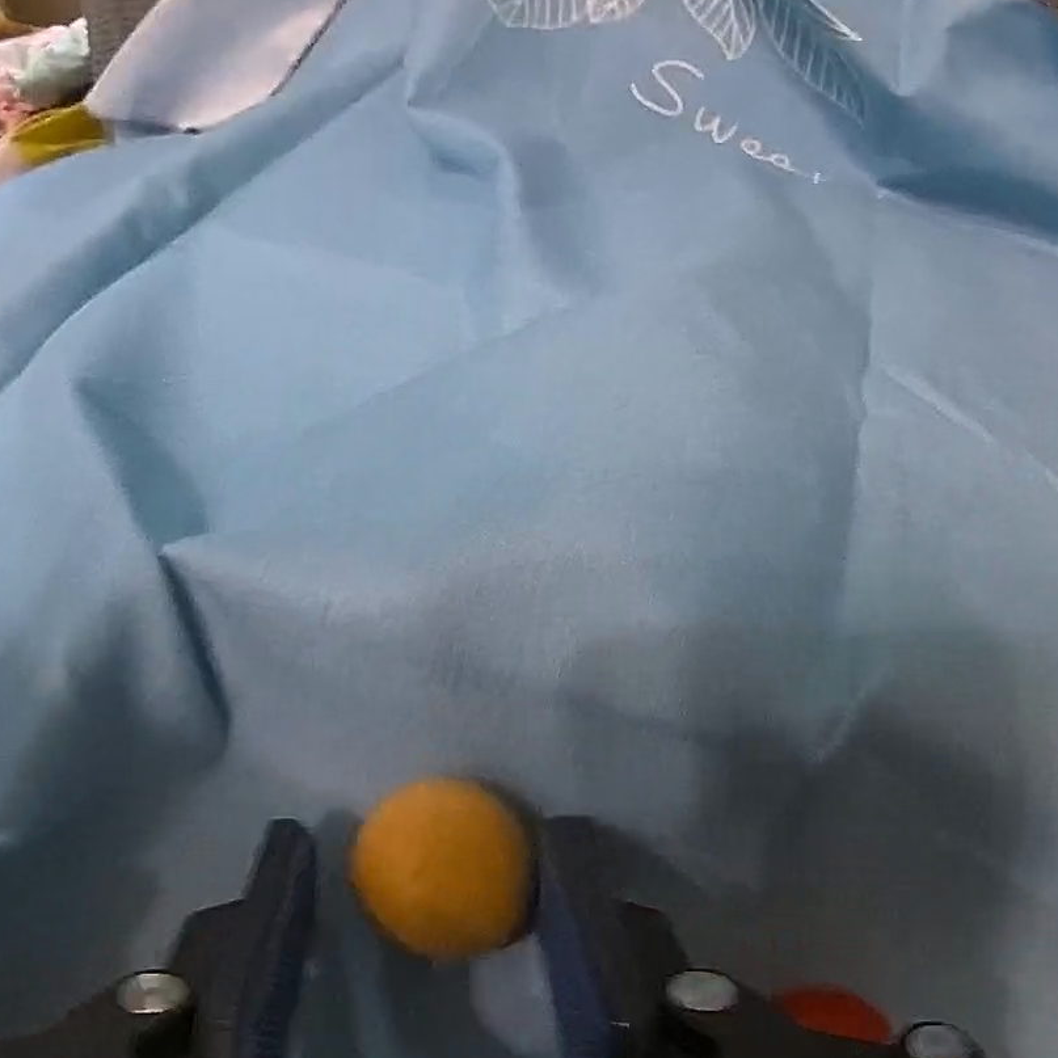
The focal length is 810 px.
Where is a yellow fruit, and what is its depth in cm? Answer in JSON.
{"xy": [438, 867], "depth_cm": 10.6}
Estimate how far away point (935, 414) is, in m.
0.160
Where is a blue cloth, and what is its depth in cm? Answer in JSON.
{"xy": [692, 387], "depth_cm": 13.7}
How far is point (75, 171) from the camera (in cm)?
32.6
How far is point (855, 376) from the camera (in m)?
0.165
